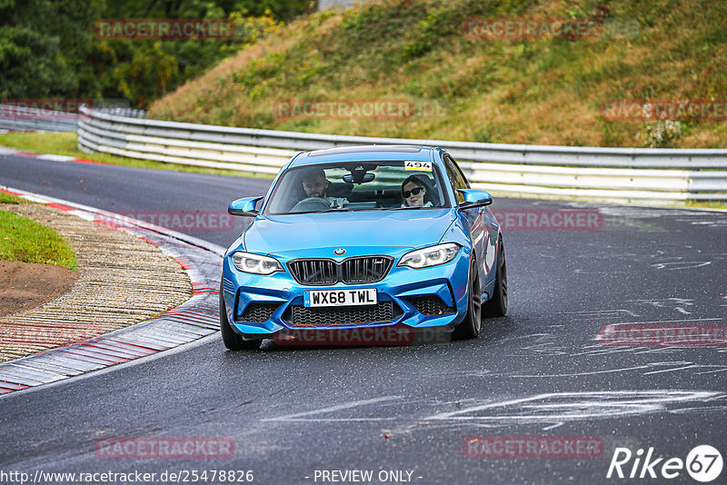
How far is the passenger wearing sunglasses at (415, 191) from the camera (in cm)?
1853.1
